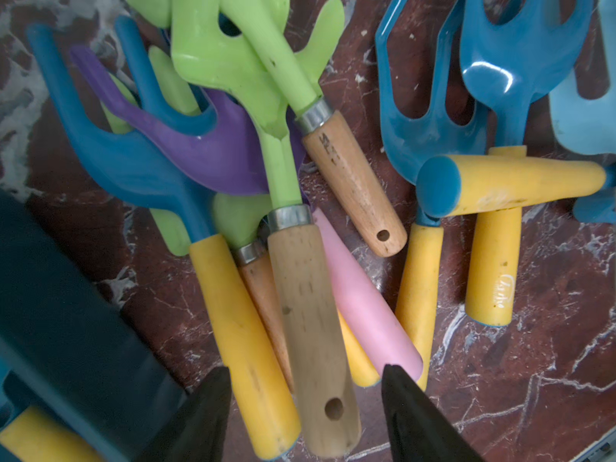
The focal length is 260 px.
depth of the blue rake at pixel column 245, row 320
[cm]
12.5 cm
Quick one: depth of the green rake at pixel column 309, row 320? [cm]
9.7 cm
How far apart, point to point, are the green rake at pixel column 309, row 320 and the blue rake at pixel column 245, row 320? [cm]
4.2 cm
